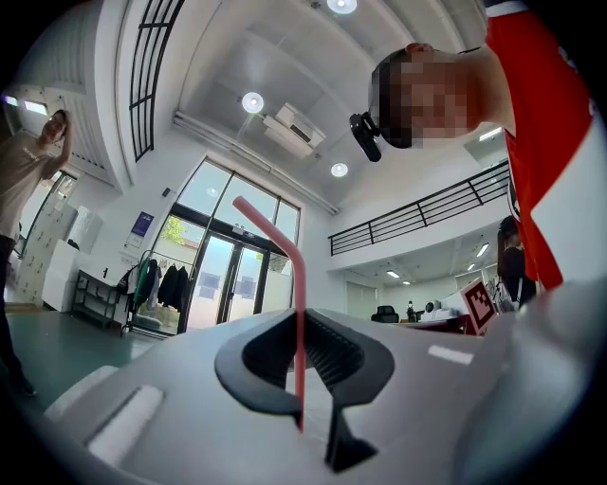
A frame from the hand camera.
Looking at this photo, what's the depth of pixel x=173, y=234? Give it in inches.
Around 93 inches
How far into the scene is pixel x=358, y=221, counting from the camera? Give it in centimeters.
Around 459 centimeters
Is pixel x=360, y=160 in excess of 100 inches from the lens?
Yes
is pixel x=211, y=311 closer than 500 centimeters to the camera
Yes
